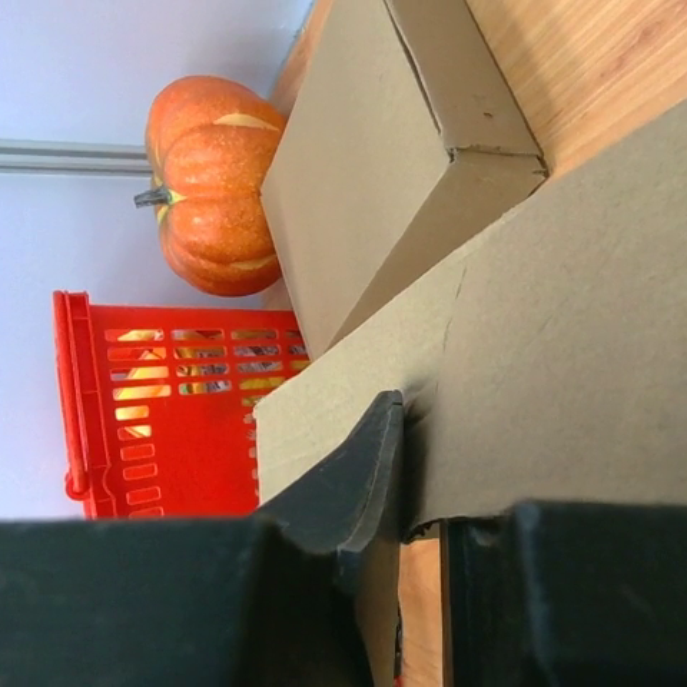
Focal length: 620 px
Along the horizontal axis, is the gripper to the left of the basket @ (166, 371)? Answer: No.
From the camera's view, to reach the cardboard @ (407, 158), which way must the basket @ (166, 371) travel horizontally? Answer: Right.
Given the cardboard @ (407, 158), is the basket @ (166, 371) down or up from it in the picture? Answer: Down.
